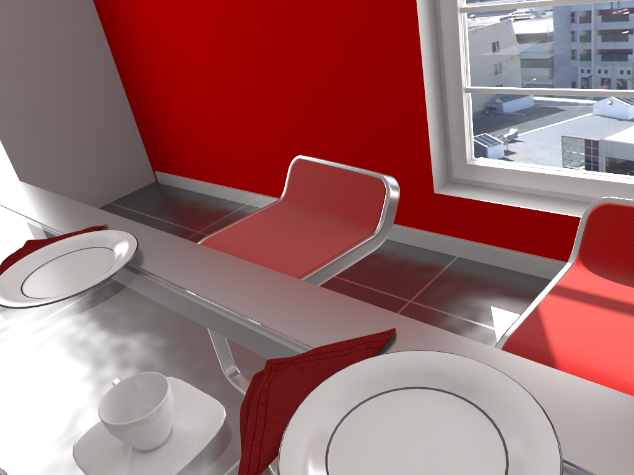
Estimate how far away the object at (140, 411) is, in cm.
49.5
